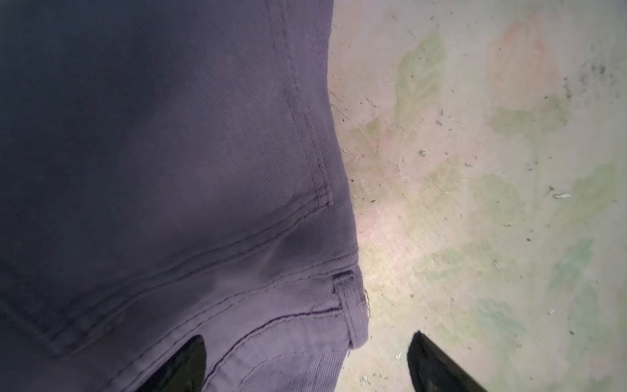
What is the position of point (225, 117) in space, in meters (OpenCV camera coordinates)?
(-0.048, -0.039, 0.123)

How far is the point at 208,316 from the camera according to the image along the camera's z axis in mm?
134

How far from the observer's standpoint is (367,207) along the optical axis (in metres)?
0.152

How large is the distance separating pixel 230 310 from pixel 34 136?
0.129m

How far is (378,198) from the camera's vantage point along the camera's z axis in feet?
0.498

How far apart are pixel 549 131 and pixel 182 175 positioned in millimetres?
226

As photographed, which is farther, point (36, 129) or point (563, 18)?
point (563, 18)

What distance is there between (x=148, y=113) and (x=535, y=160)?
23.4 centimetres

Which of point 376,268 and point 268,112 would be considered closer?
point 268,112

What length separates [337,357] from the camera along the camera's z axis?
0.506ft

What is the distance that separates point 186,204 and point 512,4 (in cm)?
21.7

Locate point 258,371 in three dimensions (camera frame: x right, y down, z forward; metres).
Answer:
(-0.038, 0.111, 0.147)

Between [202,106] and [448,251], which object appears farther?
[448,251]

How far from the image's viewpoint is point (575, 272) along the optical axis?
0.165m

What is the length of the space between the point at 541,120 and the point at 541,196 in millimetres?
46

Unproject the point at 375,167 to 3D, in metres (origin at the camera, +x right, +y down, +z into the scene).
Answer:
(0.039, -0.016, 0.150)

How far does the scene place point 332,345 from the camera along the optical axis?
15.1cm

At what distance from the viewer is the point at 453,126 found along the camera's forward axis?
0.150 m

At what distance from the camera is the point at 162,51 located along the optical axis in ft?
0.383

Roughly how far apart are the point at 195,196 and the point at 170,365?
0.076 m

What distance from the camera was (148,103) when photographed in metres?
0.117
